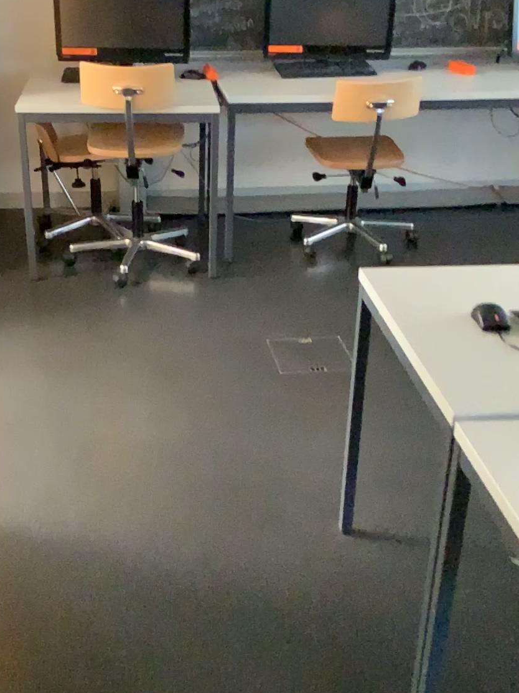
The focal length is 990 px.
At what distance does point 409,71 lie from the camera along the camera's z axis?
4.49m

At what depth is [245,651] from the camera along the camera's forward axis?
219 cm

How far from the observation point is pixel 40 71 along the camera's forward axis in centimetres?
488

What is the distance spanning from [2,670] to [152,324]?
73.3 inches

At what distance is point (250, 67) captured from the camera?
176 inches

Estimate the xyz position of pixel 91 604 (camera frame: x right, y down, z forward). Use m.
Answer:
(-0.39, 0.61, 2.31)

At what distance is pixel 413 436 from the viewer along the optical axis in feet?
9.00

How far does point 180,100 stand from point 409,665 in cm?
258

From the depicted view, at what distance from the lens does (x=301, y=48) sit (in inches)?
180

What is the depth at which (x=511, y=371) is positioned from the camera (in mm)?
1837

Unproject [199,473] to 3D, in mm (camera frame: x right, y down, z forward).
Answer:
(-173, 365, 2836)

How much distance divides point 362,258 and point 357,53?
0.95m

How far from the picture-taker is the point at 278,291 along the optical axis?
4.15m

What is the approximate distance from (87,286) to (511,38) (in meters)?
2.33

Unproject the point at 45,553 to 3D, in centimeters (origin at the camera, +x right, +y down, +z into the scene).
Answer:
(-54, 52, 247)

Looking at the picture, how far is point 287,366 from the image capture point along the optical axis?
3507 mm
